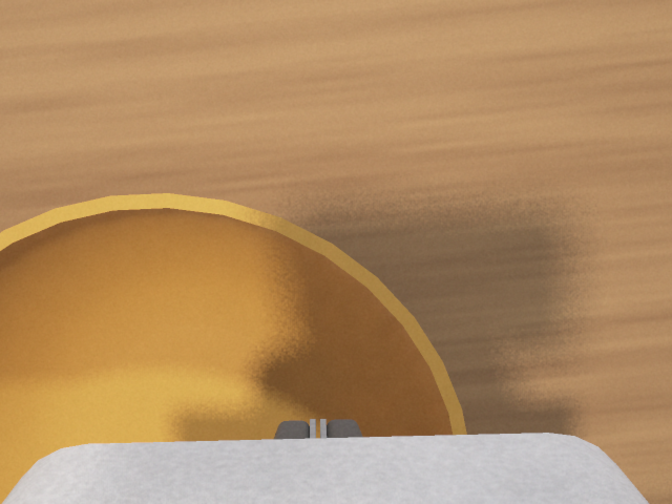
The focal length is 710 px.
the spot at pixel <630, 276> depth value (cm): 19.4
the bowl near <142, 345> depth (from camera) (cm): 19.1
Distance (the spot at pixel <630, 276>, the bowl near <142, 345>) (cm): 13.4
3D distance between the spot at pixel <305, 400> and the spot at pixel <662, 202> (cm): 10.9
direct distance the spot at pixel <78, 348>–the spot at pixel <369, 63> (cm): 10.8
